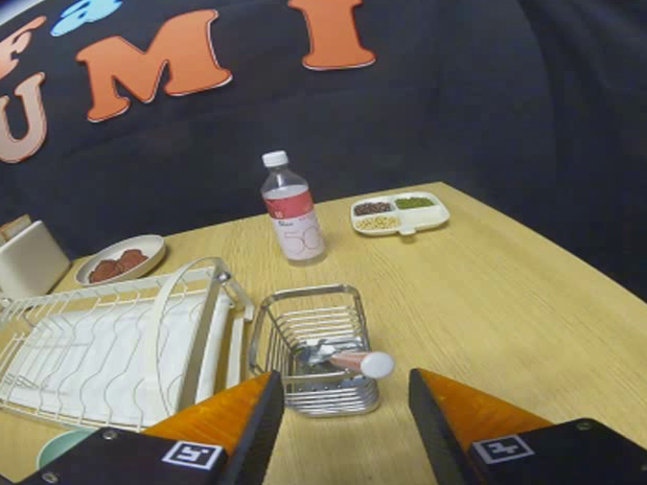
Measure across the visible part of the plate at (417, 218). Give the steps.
Physical span ~ 16.0 cm
Edges: (352, 222), (445, 207)
Span in the image = sqrt((445 - 352)**2 + (222 - 207)**2) = 94 px
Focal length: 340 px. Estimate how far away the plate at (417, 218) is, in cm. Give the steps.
Depth = focal length * physical span / span in the image = 340 * 16.0 / 94 = 57.9 cm
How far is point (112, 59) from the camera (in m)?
0.496
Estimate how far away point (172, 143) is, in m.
0.634
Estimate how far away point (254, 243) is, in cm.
57.9
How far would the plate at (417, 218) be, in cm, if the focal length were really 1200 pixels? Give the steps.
Depth = focal length * physical span / span in the image = 1200 * 16.0 / 94 = 204.3 cm
